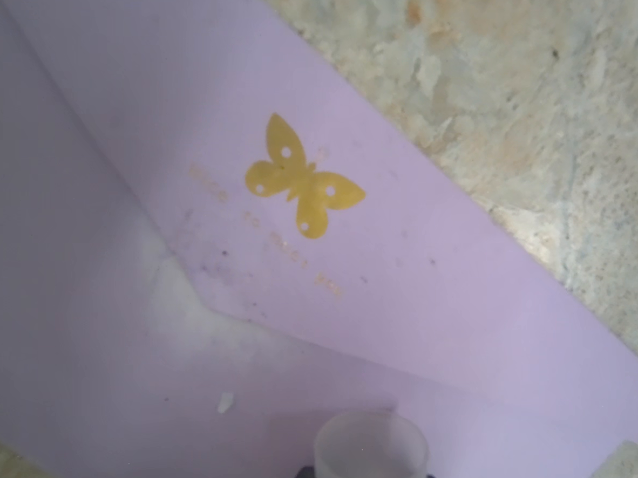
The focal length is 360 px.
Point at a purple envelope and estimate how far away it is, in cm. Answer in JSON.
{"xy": [79, 61], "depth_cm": 7.7}
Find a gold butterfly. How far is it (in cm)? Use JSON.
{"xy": [324, 190], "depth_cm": 8.6}
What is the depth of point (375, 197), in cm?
8.8
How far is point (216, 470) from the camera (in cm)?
9.4
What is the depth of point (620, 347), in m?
0.10
